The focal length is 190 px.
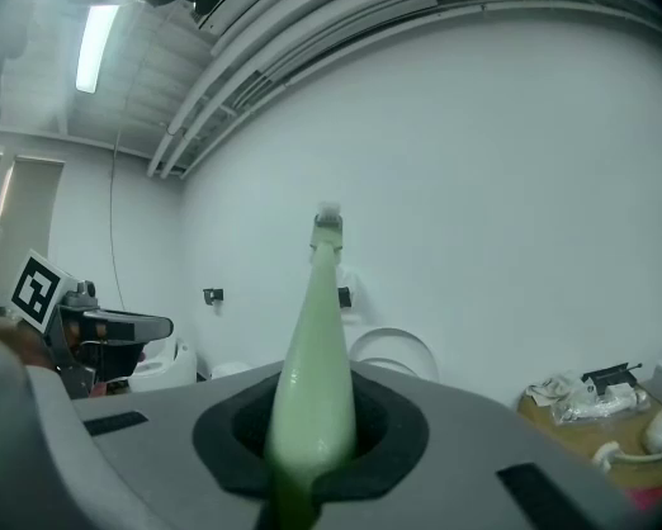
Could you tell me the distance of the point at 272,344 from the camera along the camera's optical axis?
3.636 ft

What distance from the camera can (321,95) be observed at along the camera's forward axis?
95.0cm

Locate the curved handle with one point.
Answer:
(315, 360)

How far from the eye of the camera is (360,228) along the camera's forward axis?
84.2 cm

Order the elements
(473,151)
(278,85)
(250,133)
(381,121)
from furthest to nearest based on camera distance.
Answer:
(250,133) → (278,85) → (381,121) → (473,151)

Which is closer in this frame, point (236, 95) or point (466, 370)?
point (466, 370)

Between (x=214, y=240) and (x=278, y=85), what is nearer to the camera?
(x=278, y=85)

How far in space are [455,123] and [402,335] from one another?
0.877 metres

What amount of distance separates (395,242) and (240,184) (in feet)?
3.987

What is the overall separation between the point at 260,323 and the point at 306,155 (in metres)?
1.073

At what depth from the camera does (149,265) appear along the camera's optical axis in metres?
1.623

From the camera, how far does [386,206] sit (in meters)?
0.785

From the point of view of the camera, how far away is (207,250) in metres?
1.538

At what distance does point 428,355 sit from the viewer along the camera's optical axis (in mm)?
529

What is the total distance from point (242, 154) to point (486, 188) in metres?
1.605

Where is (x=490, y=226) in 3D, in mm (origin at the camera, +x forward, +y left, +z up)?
(583, -583, 138)

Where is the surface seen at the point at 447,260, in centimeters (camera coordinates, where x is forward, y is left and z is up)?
(66.6, -43.9, 1.6)

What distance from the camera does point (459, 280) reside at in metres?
0.642
